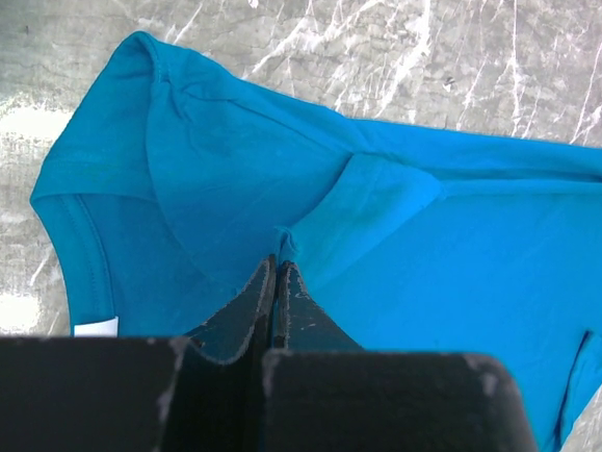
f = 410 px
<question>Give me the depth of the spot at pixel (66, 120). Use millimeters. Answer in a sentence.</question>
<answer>The range from the camera to the spot at pixel (66, 120) is 215 mm.</answer>
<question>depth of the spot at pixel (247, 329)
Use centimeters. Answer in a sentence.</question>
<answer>The distance from the camera to the spot at pixel (247, 329) is 8.4 cm.</answer>
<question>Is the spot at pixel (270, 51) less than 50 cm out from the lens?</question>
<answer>Yes</answer>
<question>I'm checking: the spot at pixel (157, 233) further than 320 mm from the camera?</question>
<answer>No</answer>
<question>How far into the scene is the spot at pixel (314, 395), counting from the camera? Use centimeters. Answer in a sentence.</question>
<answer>The depth of the spot at pixel (314, 395) is 3.1 cm.</answer>
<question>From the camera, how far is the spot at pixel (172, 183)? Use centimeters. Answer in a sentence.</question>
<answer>The camera sees the spot at pixel (172, 183) at a depth of 23.7 cm.</answer>
